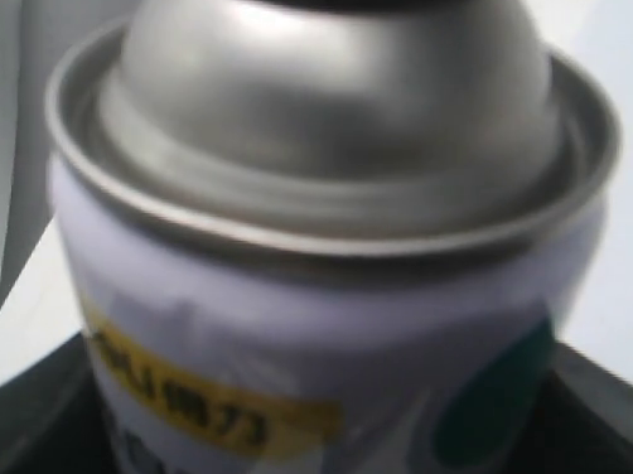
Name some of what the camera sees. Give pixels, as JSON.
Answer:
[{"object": "can", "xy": [328, 289]}]

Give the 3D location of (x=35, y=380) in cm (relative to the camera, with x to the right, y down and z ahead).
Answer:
(-3.7, 1.9, 8.2)

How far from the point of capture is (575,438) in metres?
0.078

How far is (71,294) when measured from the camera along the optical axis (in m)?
0.387

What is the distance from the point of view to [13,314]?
1.374ft

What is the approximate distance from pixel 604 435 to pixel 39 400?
6.6 centimetres

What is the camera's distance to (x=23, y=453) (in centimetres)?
6.9

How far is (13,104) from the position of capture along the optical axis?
625 mm

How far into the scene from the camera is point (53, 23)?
62.3cm

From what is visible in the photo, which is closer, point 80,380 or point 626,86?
point 80,380

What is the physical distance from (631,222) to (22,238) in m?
0.658

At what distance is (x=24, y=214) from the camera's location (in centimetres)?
68.7

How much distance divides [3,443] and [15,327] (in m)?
0.383

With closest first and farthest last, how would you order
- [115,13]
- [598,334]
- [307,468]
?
1. [307,468]
2. [598,334]
3. [115,13]

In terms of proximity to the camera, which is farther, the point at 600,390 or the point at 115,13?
the point at 115,13

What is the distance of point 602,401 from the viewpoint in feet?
0.258

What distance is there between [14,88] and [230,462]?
2.126ft

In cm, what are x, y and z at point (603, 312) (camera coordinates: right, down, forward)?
(8.8, 2.3, 19.6)
